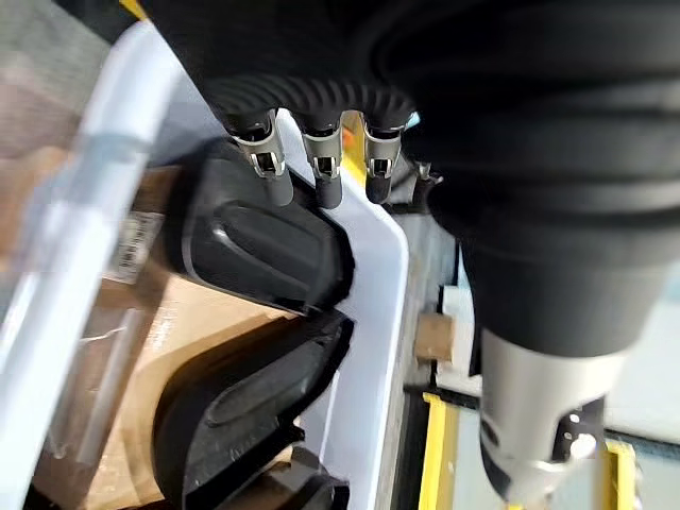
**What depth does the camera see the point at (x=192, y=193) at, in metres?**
approximately 0.253 metres

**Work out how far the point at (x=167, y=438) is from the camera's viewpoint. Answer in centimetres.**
approximately 26.4 centimetres

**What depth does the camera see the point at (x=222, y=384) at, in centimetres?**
approximately 27.1 centimetres

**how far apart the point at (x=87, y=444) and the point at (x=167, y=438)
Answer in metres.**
approximately 0.056 metres

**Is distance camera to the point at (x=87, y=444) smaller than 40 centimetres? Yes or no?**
yes

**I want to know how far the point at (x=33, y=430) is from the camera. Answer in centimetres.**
approximately 15.7 centimetres

